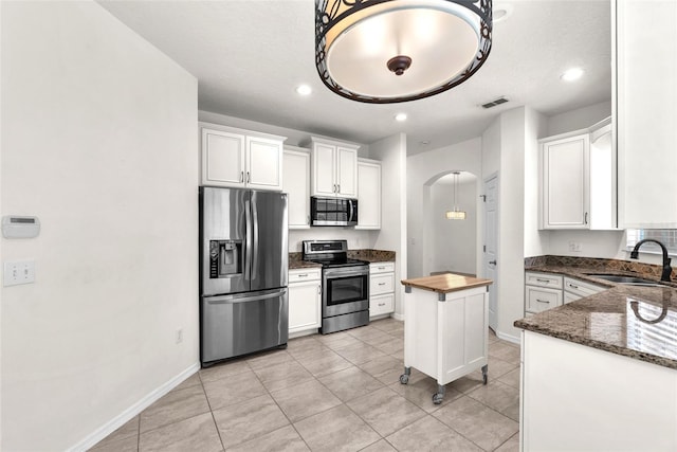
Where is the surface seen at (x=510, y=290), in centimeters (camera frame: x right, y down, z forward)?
(204, 76, 360)

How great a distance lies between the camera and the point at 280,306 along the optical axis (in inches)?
132

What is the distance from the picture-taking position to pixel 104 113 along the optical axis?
1962 millimetres

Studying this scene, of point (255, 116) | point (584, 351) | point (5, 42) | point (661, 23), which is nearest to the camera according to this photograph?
point (661, 23)

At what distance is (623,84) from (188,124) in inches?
114

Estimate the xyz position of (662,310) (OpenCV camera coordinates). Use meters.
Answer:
(1.59, 0.41, 1.49)

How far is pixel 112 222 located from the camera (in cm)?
202

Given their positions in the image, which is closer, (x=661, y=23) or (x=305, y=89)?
(x=661, y=23)

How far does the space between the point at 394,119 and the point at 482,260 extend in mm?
2484

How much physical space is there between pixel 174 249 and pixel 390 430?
214 centimetres

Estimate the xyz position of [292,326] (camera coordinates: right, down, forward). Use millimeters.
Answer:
(-547, 1195, 3607)

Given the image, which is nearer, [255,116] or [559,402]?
[559,402]

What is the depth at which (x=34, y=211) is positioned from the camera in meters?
1.59

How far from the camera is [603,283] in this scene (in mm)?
2570

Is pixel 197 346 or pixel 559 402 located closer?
pixel 559 402

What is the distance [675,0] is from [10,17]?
2650mm

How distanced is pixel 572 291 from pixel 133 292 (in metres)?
3.88

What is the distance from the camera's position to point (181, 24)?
6.84 feet

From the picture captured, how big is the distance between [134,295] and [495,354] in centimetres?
340

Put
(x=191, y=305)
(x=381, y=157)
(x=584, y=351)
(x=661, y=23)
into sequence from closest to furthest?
(x=661, y=23), (x=584, y=351), (x=191, y=305), (x=381, y=157)

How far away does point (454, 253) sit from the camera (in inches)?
376

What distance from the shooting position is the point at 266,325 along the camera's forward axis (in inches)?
127

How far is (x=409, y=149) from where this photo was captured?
549 centimetres
